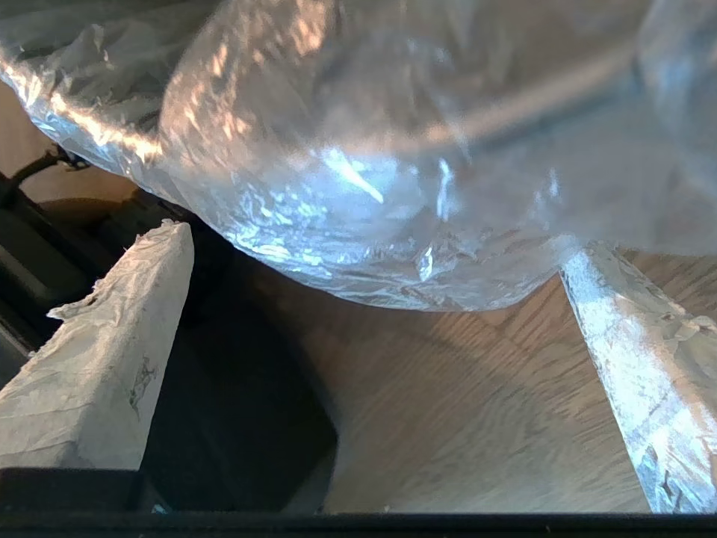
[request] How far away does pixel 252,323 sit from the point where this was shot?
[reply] 18.8 inches
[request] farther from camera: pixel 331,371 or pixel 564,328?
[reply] Pixel 331,371
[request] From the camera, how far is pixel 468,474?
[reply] 18.9 inches
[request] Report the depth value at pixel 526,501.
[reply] 18.1 inches
